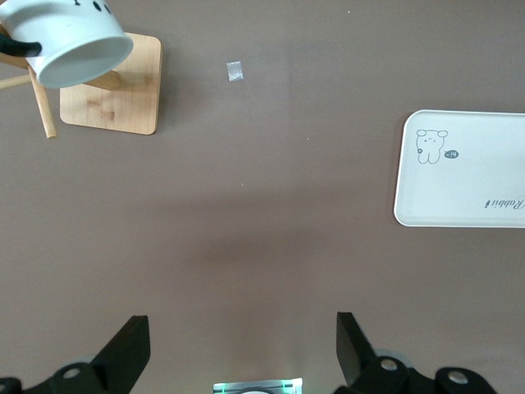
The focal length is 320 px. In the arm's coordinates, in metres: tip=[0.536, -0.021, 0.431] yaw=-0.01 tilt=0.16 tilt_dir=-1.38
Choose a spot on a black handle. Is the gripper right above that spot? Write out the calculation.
Black handle: pixel (19, 51)
Where the gripper would land: (251, 177)
Offset right in the image ≈ -0.180 m
Offset up in the image ≈ 0.160 m
Image right, in the arm's axes = (cos(yaw), sin(yaw)) = (cos(-0.01), sin(-0.01)) = (1.000, -0.010)
Image up, in the arm's axes = (-sin(yaw), cos(yaw)) = (0.010, 1.000)
Move = offset right × image right + offset up × image up = -0.180 × (1.000, -0.010) + 0.160 × (0.010, 1.000) = (-0.178, 0.162) m
Target = tip + move = (0.536, -0.021) + (-0.178, 0.162) = (0.358, 0.141) m
Distance to move = √((-0.178)² + 0.162²) = 0.241 m
Lined up (within 0.02 m)? 0.241 ≥ 0.02, so no
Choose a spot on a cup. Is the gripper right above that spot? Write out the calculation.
Cup: pixel (71, 41)
Where the gripper would land: (251, 177)
Offset right in the image ≈ -0.142 m
Offset up in the image ≈ 0.169 m
Image right, in the arm's axes = (cos(yaw), sin(yaw)) = (cos(-0.01), sin(-0.01)) = (1.000, -0.010)
Image up, in the arm's axes = (-sin(yaw), cos(yaw)) = (0.010, 1.000)
Move = offset right × image right + offset up × image up = -0.142 × (1.000, -0.010) + 0.169 × (0.010, 1.000) = (-0.140, 0.170) m
Target = tip + move = (0.536, -0.021) + (-0.140, 0.170) = (0.396, 0.149) m
Distance to move = √((-0.140)² + 0.170²) = 0.220 m
Lined up (within 0.02 m)? 0.220 ≥ 0.02, so no
